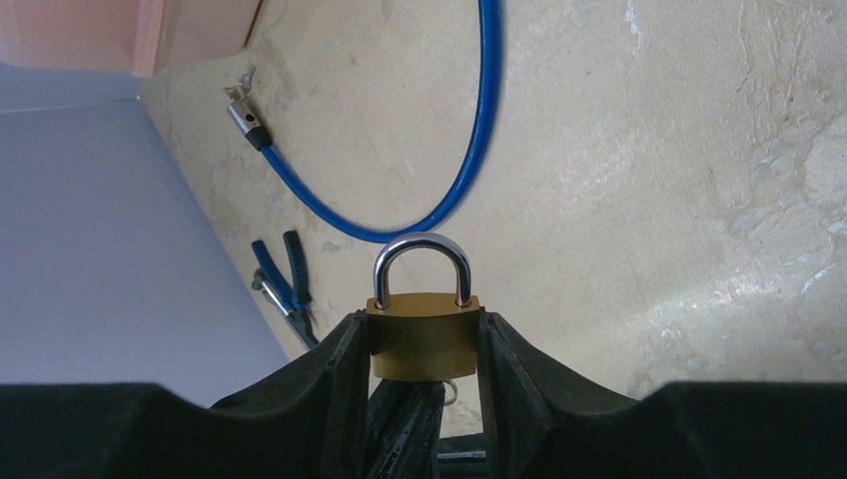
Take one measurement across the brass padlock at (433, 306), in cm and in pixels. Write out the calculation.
True size ≈ 3.9 cm
Endpoints: (367, 306), (479, 306)
Size in pixels = 479 - 367 = 112 px
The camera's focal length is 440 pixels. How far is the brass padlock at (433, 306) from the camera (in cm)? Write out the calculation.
Depth = focal length * true size / size in pixels = 440 * 3.9 / 112 = 15.3 cm
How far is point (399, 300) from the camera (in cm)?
15.8
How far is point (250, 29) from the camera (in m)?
0.47
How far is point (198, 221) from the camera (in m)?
0.74
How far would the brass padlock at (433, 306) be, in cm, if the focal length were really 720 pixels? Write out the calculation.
Depth = focal length * true size / size in pixels = 720 * 3.9 / 112 = 25.1 cm
